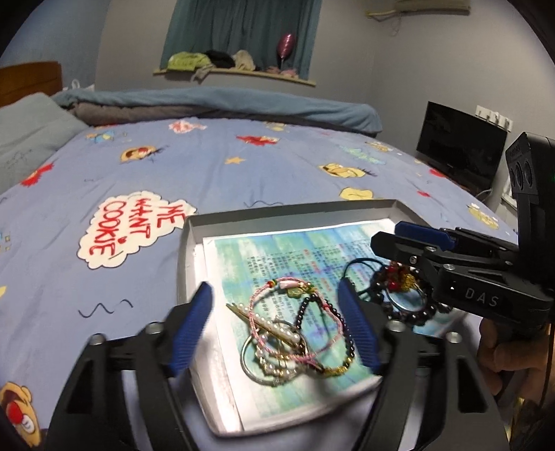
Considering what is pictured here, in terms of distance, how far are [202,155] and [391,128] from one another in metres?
2.04

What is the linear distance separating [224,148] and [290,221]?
35.0cm

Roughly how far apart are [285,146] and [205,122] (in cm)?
40.7

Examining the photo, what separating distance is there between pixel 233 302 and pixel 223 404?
0.08 meters

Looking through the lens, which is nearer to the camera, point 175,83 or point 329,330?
point 329,330

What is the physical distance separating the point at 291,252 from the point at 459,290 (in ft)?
0.55

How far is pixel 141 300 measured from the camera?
0.15 m

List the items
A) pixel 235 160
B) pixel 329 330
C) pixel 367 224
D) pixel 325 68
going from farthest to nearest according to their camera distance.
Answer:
pixel 325 68 → pixel 235 160 → pixel 367 224 → pixel 329 330

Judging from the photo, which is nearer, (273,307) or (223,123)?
(273,307)

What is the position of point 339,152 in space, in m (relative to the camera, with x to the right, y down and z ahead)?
(0.193, -0.226, 0.629)

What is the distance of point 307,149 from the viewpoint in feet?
1.95

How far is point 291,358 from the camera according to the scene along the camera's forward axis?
12.6 cm

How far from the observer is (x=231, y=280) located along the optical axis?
0.604ft

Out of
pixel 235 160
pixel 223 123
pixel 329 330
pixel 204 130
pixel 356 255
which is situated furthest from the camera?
pixel 223 123

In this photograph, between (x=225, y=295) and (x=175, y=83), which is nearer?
(x=225, y=295)

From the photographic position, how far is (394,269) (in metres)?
0.19

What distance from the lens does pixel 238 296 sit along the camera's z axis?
0.563 ft

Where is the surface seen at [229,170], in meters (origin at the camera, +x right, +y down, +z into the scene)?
(-0.089, -0.104, 0.395)

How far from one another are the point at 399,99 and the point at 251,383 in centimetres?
233.6

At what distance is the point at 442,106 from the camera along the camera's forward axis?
1.06 m

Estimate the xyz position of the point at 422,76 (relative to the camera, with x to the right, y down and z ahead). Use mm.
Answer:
(1297, -1344, 1285)

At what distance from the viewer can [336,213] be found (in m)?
0.27

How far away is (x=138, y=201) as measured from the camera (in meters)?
0.26
